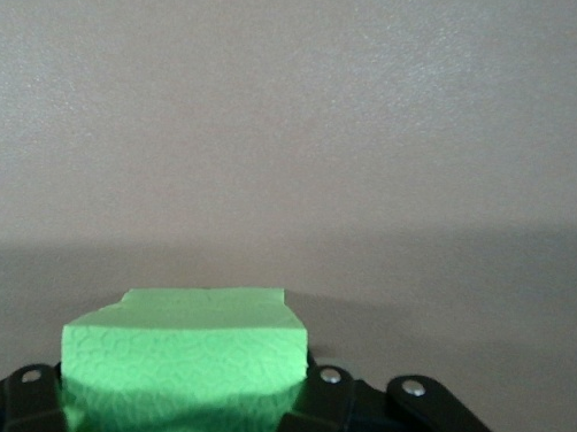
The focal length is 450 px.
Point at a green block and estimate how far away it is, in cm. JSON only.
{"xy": [170, 368], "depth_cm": 10.5}
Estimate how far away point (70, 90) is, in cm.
16.4
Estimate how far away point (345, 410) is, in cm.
10.1
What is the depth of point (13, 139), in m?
0.17
